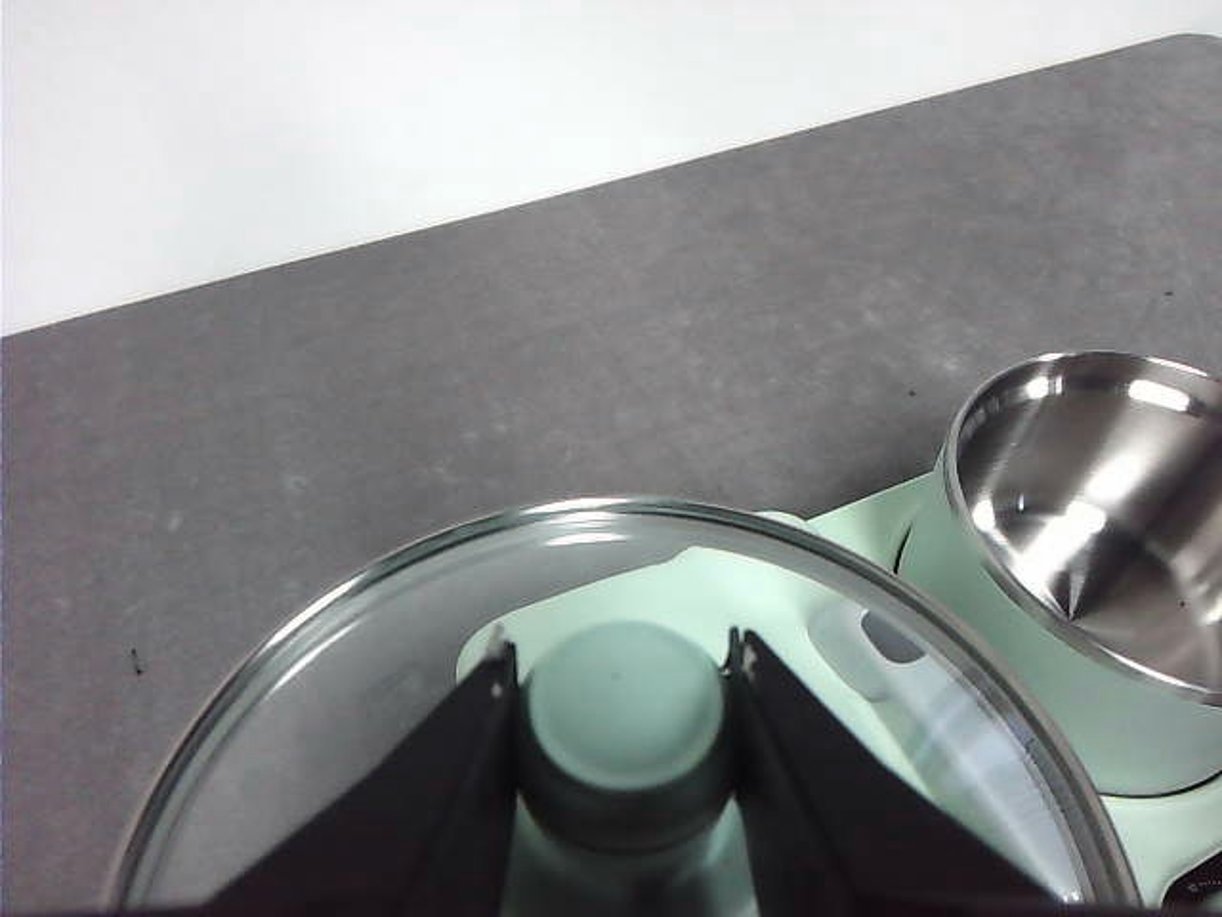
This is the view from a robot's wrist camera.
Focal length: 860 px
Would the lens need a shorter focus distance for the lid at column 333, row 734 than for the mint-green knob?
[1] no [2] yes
1
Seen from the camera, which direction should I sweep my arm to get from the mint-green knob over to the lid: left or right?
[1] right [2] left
2
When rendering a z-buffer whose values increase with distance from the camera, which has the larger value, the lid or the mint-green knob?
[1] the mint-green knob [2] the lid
2
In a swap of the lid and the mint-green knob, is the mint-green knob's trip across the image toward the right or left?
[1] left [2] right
1
